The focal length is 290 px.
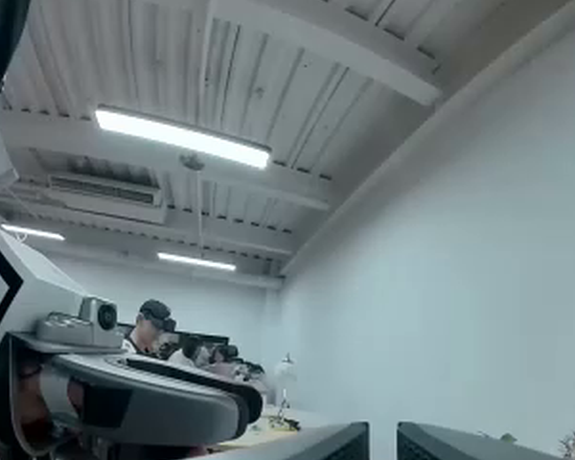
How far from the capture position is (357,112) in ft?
7.159

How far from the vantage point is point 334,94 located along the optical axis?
2.090 meters

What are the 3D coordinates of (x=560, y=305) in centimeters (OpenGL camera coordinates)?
(93.4, -23.8, -67.8)

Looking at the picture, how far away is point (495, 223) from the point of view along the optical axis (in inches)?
42.49

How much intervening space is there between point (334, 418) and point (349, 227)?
1.791 metres

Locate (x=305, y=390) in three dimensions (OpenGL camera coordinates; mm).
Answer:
(123, -1852, -3096)

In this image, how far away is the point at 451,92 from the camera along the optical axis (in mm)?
1403

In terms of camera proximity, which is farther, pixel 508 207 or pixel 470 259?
pixel 470 259

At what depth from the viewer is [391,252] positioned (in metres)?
1.902

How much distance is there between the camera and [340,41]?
1451 mm

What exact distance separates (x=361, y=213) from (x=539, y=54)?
5.912 feet

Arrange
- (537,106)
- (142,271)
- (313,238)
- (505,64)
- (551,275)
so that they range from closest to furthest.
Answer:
1. (551,275)
2. (537,106)
3. (505,64)
4. (313,238)
5. (142,271)

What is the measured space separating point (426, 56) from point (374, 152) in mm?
831

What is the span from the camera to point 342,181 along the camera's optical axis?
9.211ft

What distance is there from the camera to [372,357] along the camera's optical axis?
1857 mm

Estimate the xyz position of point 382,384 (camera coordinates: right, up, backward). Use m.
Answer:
(0.585, -1.029, -1.668)

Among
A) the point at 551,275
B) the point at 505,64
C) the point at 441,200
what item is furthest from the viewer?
the point at 441,200

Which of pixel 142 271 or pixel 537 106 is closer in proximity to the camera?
pixel 537 106

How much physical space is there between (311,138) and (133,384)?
264.5 centimetres

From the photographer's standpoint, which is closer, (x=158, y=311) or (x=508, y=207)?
(x=508, y=207)

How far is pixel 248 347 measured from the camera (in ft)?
15.126

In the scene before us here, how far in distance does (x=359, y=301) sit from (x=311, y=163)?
4.766 feet

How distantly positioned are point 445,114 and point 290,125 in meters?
1.316
